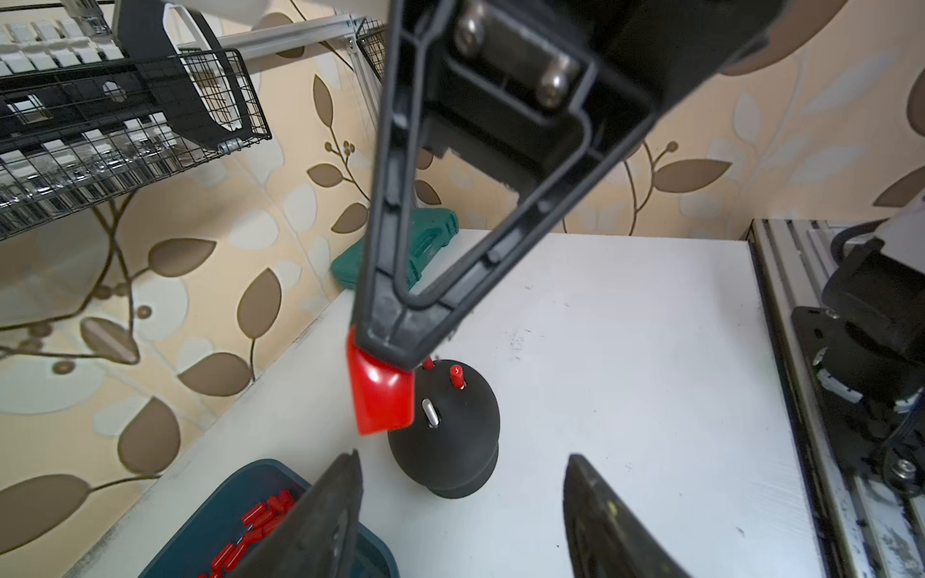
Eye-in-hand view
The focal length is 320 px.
<question>how far in front of the tool tip is the blue tray at (213, 526), along the approach
[cm] Format: JSON</question>
<answer>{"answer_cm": 13.3}</answer>
<question>Is the blue tray at (213, 526) leftward or rightward of the gripper? Format: JSON</question>
<answer>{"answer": "left"}</answer>
<question>As seen by the hand camera, should the hand move up or down to line up on the blue tray at (213, 526)? Format: JSON</question>
<answer>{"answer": "down"}</answer>
